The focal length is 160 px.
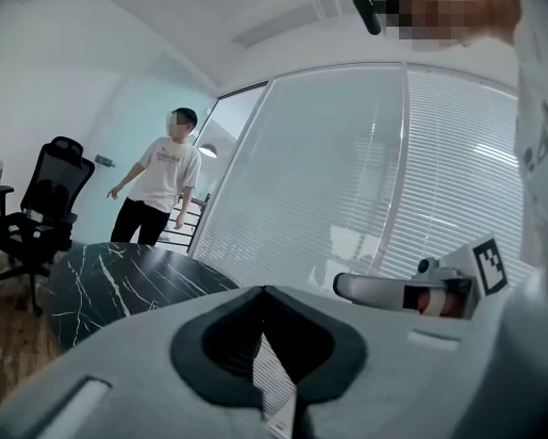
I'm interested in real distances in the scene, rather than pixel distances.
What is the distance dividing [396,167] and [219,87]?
2261mm

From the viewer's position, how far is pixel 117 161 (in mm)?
1106

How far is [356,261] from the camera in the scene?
64.0 cm

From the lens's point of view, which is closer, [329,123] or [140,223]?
[329,123]

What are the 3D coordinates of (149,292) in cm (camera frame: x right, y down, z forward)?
(-43.4, 26.4, 45.1)

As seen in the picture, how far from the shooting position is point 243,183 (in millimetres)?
1083

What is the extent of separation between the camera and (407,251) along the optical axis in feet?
1.789

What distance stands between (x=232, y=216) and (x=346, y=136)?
851 millimetres

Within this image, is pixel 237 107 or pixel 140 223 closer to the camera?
pixel 140 223

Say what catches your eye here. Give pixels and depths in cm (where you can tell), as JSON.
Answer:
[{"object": "office chair", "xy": [35, 217]}, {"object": "table", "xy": [126, 272], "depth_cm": 46.2}, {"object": "person", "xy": [164, 181], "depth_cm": 107.1}]

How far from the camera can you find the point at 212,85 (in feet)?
5.262

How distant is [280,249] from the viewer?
0.825 meters

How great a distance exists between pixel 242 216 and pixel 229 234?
14.9cm

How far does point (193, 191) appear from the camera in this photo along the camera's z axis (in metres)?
1.243

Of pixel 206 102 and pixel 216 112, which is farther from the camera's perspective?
pixel 216 112

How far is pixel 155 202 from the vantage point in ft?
3.456

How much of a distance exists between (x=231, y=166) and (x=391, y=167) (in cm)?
105.4

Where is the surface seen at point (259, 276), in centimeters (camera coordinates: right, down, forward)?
(-7.9, 31.0, 84.4)
